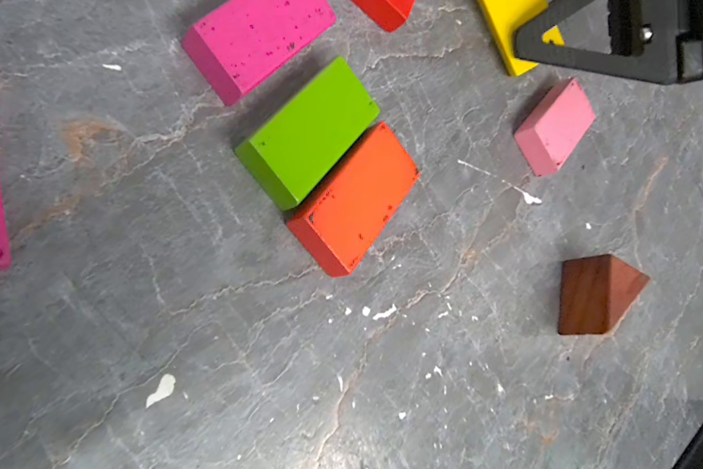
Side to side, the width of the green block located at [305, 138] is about 29 millimetres.
